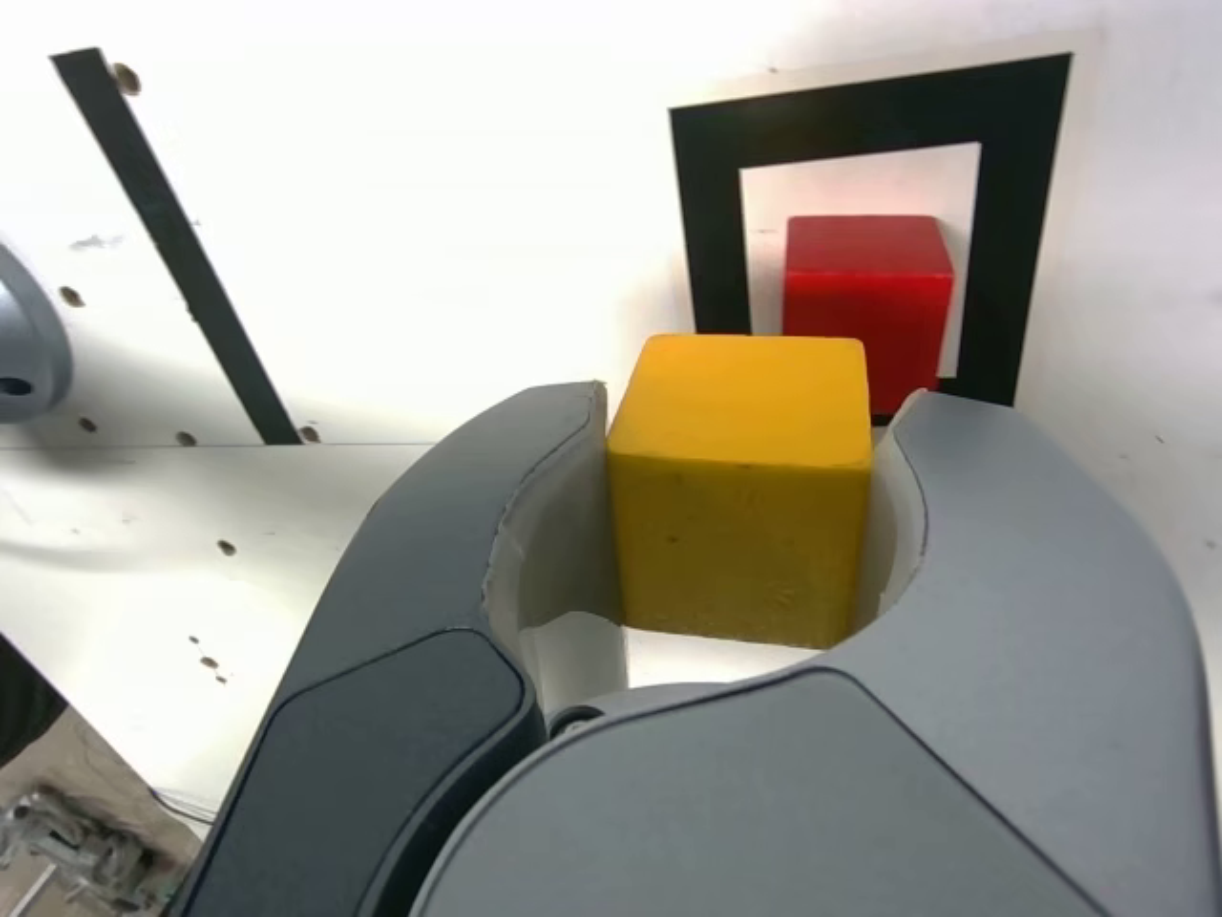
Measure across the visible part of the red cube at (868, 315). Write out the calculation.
Real span: about 3.8 cm
Edges: (783, 315), (946, 315)
Apparent span = 946 - 783 = 163 px
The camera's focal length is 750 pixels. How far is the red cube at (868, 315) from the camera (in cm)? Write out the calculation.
Depth = focal length * real span / apparent span = 750 * 3.8 / 163 = 17.5 cm
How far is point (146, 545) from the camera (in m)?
0.38
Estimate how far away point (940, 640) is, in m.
0.06
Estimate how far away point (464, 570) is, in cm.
8.2
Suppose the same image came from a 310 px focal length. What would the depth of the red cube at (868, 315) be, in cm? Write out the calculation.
Depth = focal length * real span / apparent span = 310 * 3.8 / 163 = 7.2 cm
